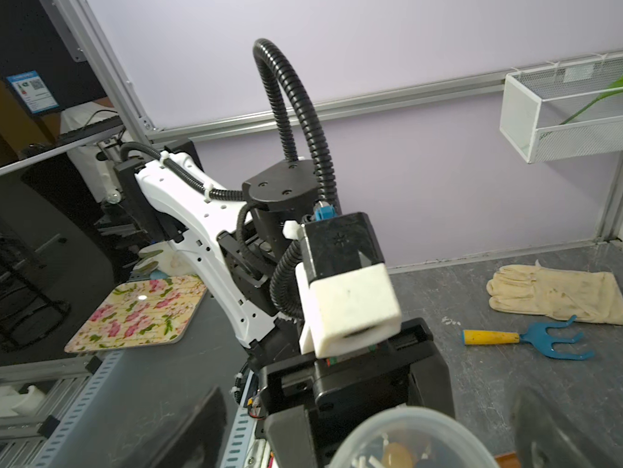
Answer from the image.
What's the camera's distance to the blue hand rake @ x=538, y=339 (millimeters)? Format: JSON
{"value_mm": 508}
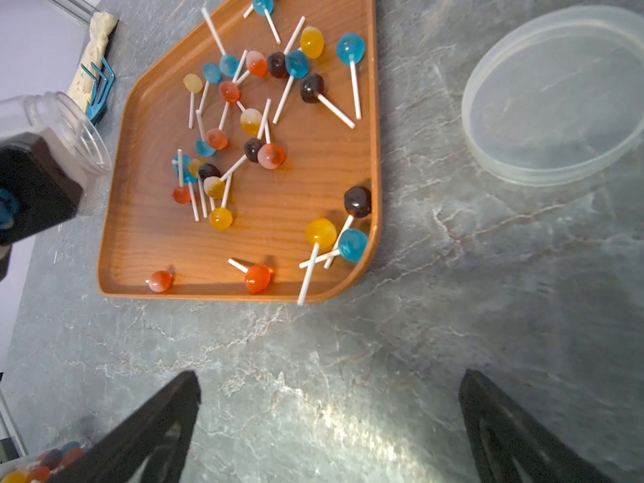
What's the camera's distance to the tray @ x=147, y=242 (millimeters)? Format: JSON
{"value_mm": 254}
